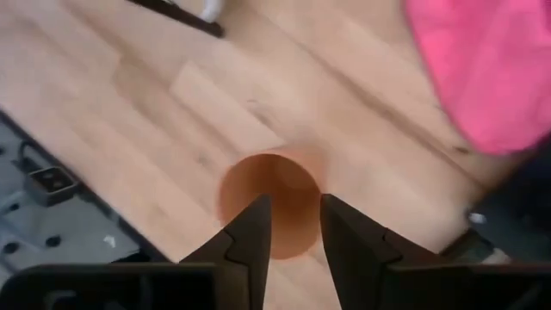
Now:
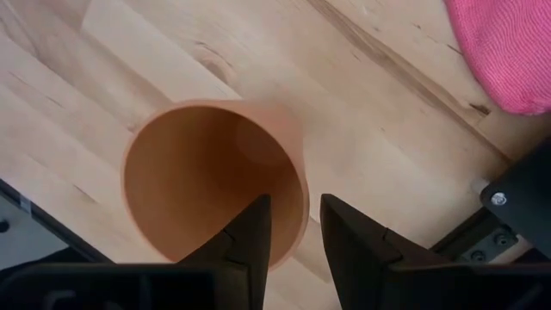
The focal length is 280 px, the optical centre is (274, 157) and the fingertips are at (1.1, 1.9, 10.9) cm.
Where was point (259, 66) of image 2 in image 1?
[295, 118]
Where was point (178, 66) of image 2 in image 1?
[237, 117]
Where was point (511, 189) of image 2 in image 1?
[490, 211]
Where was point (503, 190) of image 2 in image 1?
[483, 212]
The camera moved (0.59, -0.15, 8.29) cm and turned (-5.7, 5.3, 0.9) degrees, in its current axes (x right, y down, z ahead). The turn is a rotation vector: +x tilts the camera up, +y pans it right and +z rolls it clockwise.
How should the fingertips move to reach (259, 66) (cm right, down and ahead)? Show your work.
Same point in image 1: (295, 118)
Lens distortion: small
Without the rotation = (295, 118) rotated by (5.7, -5.3, -0.9) degrees = (268, 89)
Shift in y = 89 - 66 = 23 px
Pixels from centre = 89 - 157 = -68 px
Depth = (focal length × move down - pixels from centre × move ahead) / shift = (280 × (-0.15) - (-68) × 8.29) / 23 = (-42 - (-563.72)) / 23 = 521.72 / 23 = 22.7 cm
Right of the camera = (x - centre x) × depth / focal length = (259 - 274) × 22.7 / 280 = -1.2 cm
Down from the camera = (y - centre y) × depth / focal length = (66 - 157) × 22.7 / 280 = -7.4 cm
From the fingertips = (right, down, depth) - fingertips = (-1.2, -7.4, 22.7) - (1.1, 1.9, 10.9) = (-2.3, -9.3, 11.8) cm
Between the fingers? no
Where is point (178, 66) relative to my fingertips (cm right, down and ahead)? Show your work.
Same point in image 1: (237, 117)
Lens distortion: small
Without the rotation = (237, 117) rotated by (5.7, -5.3, -0.9) degrees = (208, 88)
Shift in x = 208 - 178 = 30 px
Pixels from centre = 208 - 274 = -66 px
Depth = (focal length × move right - pixels from centre × move ahead) / shift = (280 × 0.59 - (-66) × 8.29) / 30 = (165.2 - (-547.14)) / 30 = 712.34 / 30 = 23.7 cm
Right of the camera = (x - centre x) × depth / focal length = (178 - 274) × 23.7 / 280 = -8.1 cm
Down from the camera = (y - centre y) × depth / focal length = (66 - 157) × 23.7 / 280 = -7.7 cm
From the fingertips = (right, down, depth) - fingertips = (-8.1, -7.7, 23.7) - (1.1, 1.9, 10.9) = (-9.2, -9.6, 12.8) cm
Between the fingers? no
